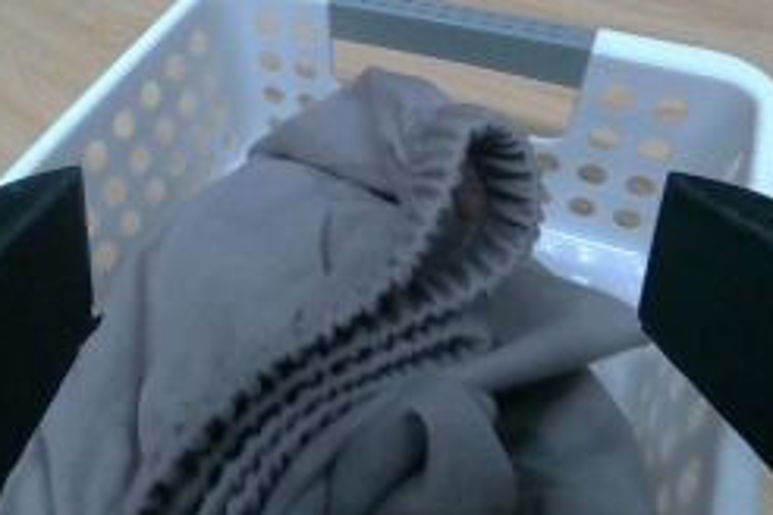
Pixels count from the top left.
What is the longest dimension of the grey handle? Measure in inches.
approximately 3.0 in
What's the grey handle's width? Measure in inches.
approximately 0.6 in
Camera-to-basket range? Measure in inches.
approximately 9.6 in
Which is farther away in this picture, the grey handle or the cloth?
the grey handle
